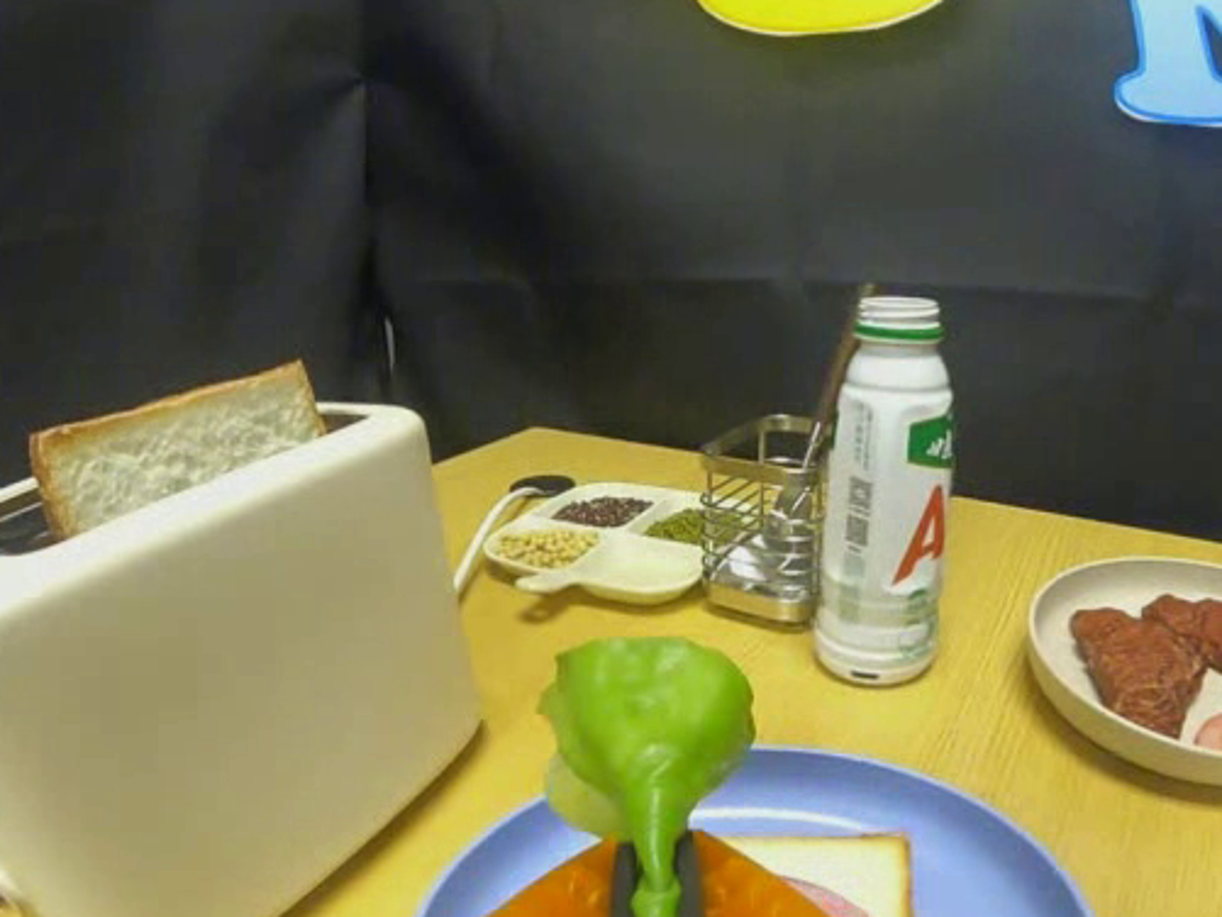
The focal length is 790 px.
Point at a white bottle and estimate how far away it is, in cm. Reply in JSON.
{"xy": [884, 503], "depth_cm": 33.4}
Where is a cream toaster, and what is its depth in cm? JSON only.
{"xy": [174, 698], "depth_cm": 18.3}
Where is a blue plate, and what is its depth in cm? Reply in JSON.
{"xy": [1006, 906], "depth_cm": 21.0}
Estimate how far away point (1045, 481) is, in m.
0.60
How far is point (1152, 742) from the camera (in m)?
0.26
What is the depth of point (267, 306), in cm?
78.3
